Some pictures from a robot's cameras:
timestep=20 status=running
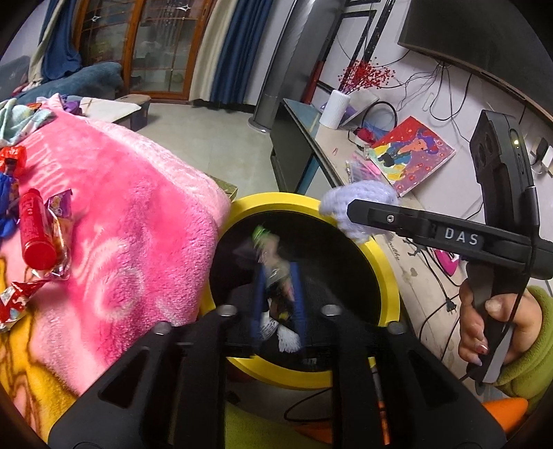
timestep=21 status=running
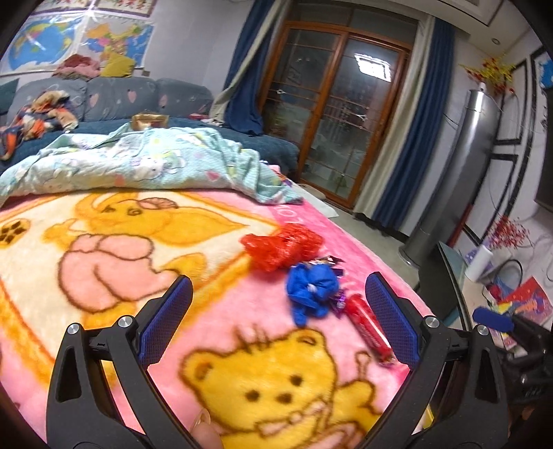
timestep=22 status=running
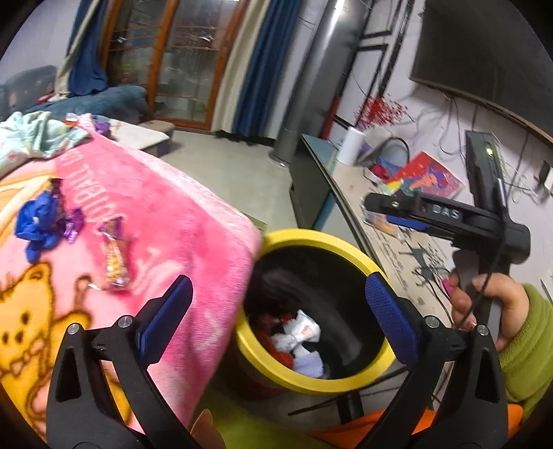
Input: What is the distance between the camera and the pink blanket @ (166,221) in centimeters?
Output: 21.9
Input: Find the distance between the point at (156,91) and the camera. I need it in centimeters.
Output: 180.1
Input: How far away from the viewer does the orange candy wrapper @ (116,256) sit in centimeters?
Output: 15.7
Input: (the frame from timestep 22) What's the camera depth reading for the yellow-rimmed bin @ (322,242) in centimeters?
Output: 36.9
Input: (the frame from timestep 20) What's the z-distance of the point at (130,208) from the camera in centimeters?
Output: 14.8
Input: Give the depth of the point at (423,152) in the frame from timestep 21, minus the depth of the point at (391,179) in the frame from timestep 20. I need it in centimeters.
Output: 90.4
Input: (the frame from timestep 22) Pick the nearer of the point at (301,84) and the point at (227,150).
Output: point at (301,84)
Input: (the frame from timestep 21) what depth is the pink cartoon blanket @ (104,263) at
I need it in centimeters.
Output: 19.7
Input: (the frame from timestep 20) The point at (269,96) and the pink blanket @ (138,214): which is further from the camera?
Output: point at (269,96)
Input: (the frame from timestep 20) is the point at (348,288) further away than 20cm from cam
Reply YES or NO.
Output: YES.
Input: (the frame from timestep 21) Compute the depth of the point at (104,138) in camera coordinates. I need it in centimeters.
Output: 37.3
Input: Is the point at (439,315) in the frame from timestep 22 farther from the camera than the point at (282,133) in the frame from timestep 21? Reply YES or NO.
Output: NO.
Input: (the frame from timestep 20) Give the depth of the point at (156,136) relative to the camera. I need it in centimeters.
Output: 124.7
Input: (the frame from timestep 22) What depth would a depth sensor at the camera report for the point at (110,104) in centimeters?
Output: 110.9
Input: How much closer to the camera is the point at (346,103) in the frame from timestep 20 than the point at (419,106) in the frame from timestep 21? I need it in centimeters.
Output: 59.4
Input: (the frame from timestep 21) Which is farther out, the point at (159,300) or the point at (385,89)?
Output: point at (385,89)
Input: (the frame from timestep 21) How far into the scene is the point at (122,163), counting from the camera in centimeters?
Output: 33.5
